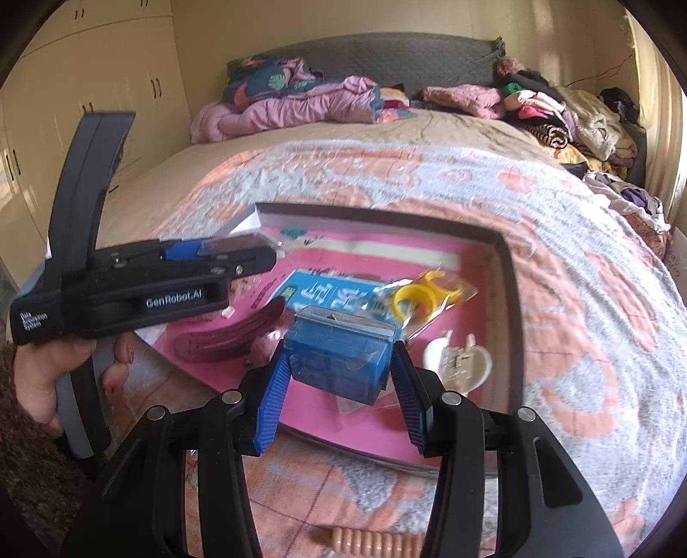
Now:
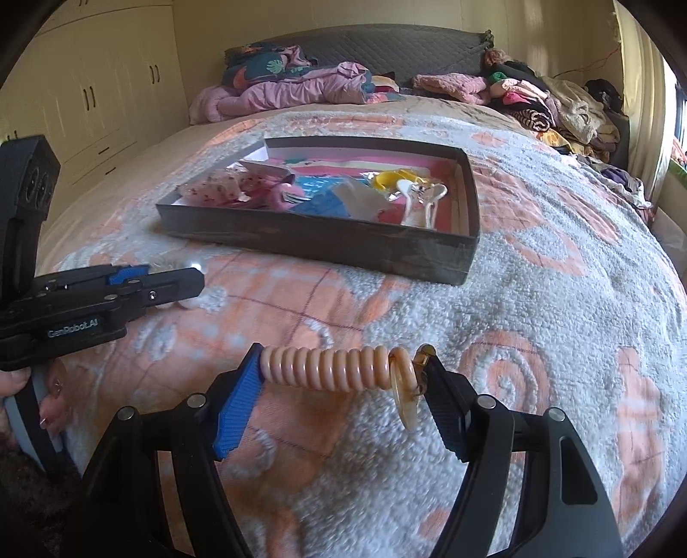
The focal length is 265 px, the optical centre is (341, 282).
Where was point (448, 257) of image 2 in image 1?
hidden
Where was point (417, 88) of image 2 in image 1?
[428, 101]
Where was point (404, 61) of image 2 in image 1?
[413, 72]
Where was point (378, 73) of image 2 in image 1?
[386, 85]
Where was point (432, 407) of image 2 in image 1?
on the gripper
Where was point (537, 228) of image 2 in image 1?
[580, 364]
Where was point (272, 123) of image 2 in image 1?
[272, 155]
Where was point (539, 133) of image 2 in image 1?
[557, 150]
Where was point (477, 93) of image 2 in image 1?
[491, 107]
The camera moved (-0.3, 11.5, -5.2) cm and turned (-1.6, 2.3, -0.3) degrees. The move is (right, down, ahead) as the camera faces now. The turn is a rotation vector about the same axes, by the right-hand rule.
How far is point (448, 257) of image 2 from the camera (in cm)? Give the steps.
Match in image 1: hidden, so can't triangulate
Depth ≈ 15.3 cm
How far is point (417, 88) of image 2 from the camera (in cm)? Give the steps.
Match in image 1: (428, 101)
Lens distortion: too large to triangulate
Depth ≈ 135.7 cm
